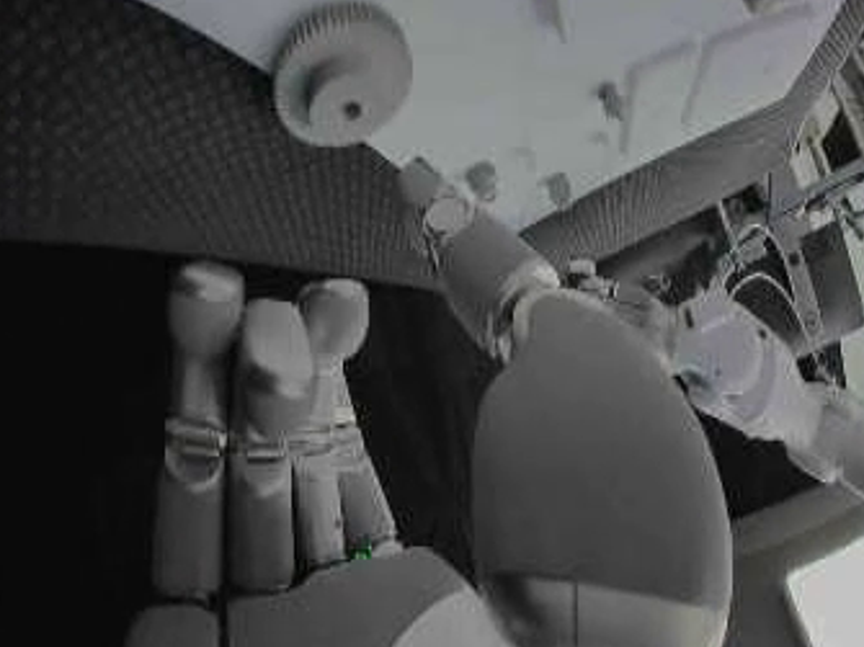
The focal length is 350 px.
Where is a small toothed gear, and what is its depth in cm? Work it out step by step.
Pixel: (341, 70)
Edge pixels: (343, 3), (343, 145)
Apparent span = 145 - 3 = 142 px
Physical span ≈ 5.0 cm
Distance from the camera = focal length · physical span / apparent span = 350 · 5.0 / 142 = 12.3 cm
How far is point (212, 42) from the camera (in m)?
0.104
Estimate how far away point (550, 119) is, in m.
0.207
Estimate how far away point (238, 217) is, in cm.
21.0
